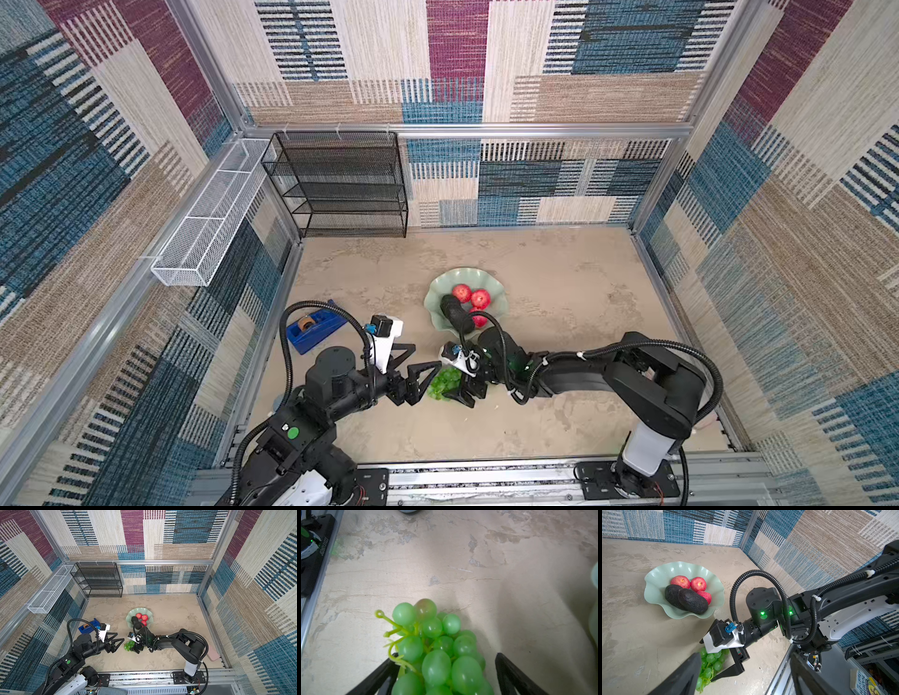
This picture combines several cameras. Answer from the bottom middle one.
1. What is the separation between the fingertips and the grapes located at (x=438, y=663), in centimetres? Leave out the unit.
3.7
